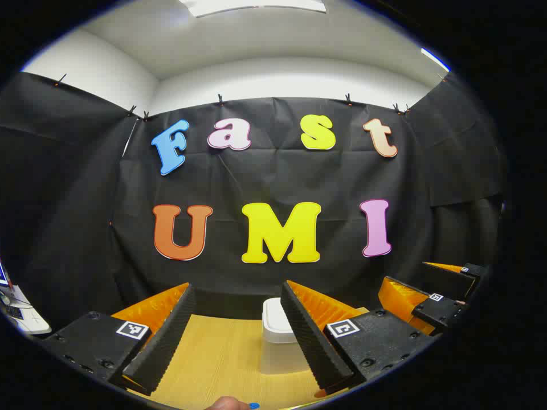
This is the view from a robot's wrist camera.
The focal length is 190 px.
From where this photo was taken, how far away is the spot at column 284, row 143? Roughly 84.7 cm
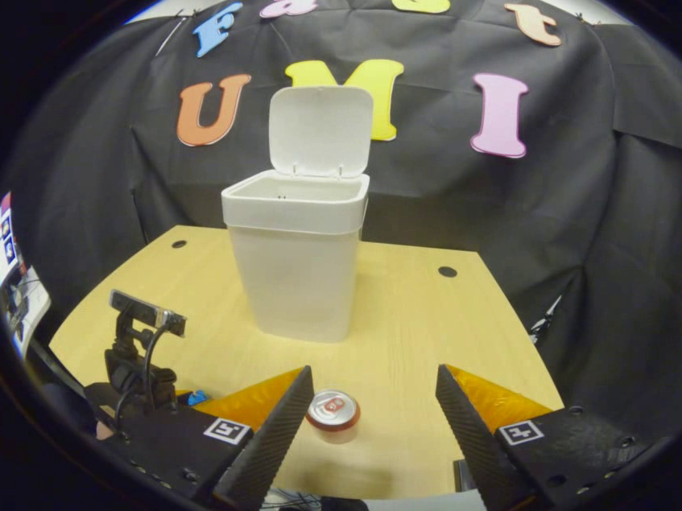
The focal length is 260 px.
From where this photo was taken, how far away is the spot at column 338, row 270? Roughly 36.0 cm
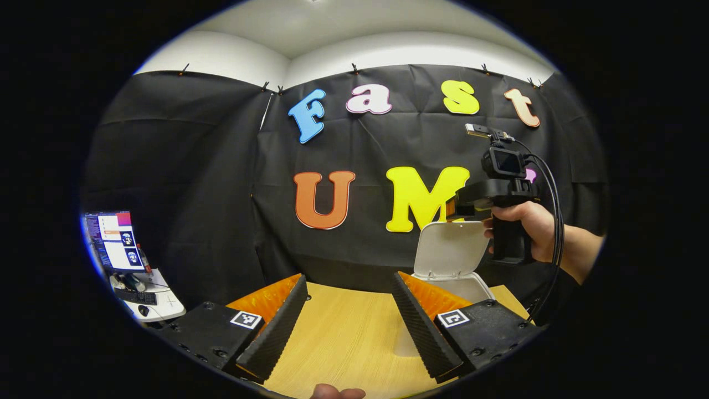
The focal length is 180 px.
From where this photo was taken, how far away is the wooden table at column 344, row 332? Roughly 45.8 cm
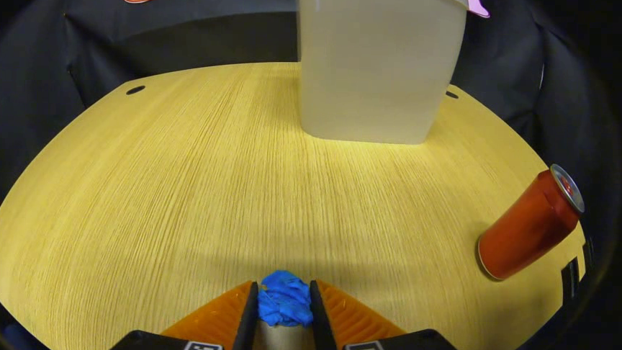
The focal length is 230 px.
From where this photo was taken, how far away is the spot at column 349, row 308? Roughly 9.4 cm
